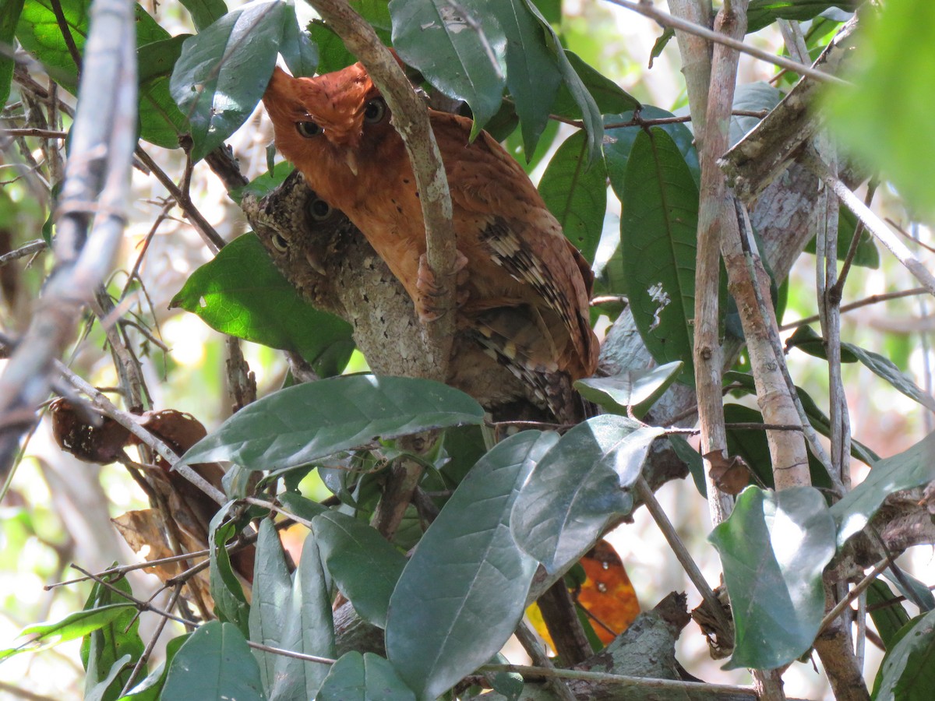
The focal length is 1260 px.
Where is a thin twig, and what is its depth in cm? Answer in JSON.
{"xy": [141, 434], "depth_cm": 51.3}
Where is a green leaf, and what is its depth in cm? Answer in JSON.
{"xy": [331, 420], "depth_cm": 41.4}
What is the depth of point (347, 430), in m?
0.411
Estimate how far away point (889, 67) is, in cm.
25.7
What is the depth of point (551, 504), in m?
0.373
